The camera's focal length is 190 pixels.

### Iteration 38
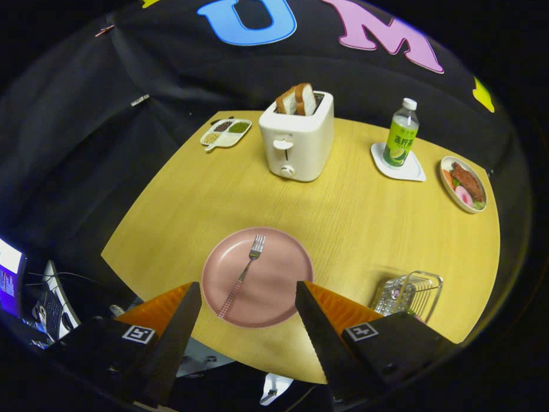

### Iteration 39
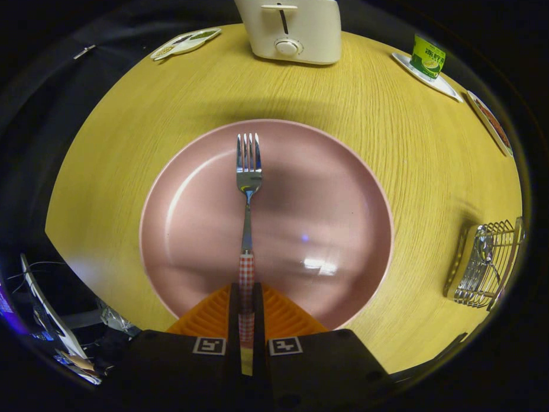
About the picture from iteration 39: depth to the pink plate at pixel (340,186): 158 millimeters
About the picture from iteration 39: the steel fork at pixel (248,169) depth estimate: 162 millimeters
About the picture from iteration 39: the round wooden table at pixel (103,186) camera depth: 185 millimeters
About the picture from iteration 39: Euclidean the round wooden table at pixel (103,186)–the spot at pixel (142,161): 78 millimeters
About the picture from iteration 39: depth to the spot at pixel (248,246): 144 millimeters
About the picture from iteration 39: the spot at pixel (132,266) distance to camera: 160 millimeters
